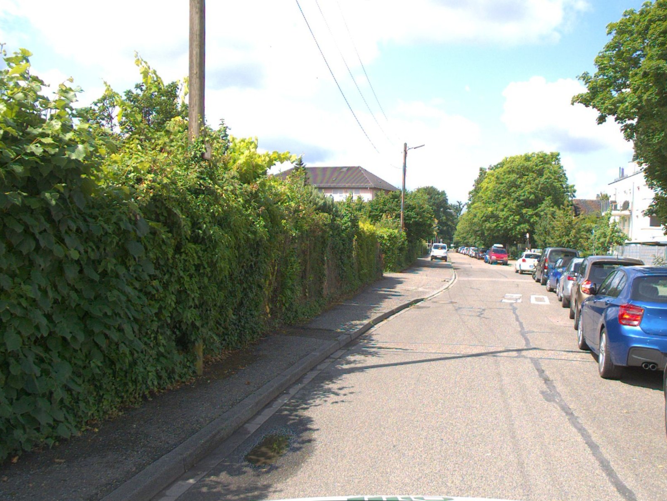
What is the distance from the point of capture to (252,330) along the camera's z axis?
941 centimetres

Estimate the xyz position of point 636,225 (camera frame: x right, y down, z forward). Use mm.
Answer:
(30237, -2364, 65887)

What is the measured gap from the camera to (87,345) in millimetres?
5160

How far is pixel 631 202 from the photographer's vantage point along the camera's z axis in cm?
6709

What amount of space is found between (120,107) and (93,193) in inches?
154

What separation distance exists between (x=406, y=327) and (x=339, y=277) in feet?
16.7

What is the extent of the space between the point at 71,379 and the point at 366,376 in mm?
4203

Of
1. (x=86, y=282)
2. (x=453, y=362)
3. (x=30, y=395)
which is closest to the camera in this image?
(x=30, y=395)

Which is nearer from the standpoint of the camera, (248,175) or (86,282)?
(86,282)

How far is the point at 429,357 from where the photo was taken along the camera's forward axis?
9861 millimetres

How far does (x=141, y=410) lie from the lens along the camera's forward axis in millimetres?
5898

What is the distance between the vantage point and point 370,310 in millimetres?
15454

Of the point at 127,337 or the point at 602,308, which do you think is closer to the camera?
the point at 127,337

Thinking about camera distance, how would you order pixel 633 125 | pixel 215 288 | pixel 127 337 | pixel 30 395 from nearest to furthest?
pixel 30 395 < pixel 127 337 < pixel 215 288 < pixel 633 125

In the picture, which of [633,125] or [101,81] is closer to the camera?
[101,81]

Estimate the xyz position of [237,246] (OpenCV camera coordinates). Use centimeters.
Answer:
(-110, -5, 778)

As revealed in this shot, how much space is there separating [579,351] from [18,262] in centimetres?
885

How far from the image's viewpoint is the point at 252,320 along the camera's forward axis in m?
9.26

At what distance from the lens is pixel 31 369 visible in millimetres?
4371

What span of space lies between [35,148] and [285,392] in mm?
3762

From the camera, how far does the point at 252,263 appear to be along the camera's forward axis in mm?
9242

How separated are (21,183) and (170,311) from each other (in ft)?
7.78

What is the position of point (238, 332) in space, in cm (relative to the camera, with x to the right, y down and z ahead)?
(-126, 104, 906)
